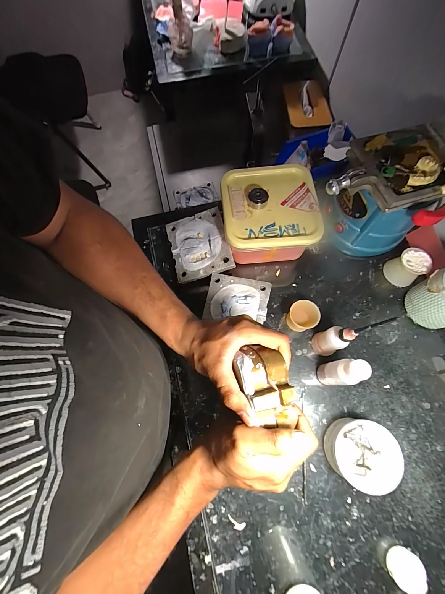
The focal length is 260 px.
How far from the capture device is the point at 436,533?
0.390m

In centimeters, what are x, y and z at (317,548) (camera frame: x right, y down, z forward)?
(14.3, 38.0, 38.6)

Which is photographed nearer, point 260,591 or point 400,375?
point 260,591

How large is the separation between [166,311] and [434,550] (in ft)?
1.751

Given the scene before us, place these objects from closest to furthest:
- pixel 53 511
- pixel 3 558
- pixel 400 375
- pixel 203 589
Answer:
pixel 3 558, pixel 53 511, pixel 203 589, pixel 400 375

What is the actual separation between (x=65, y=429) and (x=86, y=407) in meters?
0.018

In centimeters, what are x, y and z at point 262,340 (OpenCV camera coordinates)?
(4.5, 4.8, 28.6)

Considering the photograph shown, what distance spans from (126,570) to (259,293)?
381 mm

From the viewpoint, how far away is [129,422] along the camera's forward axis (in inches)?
8.91

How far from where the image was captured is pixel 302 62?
75.8 centimetres

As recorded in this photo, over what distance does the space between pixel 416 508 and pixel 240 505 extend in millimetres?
276

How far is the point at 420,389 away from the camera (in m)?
0.456

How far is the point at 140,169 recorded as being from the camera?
172.8 centimetres

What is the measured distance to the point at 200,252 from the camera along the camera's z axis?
1.619 ft

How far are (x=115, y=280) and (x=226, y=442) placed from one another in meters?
0.219

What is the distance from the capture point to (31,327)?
167mm

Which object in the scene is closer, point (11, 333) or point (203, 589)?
point (11, 333)

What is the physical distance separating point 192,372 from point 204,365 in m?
0.202

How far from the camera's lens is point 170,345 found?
315 millimetres

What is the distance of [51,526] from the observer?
0.170 meters

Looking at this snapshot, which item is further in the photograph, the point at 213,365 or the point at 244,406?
the point at 213,365

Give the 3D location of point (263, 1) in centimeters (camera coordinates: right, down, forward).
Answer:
(12.4, -88.6, 76.7)

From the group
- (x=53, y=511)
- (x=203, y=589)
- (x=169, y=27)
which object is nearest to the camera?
(x=53, y=511)
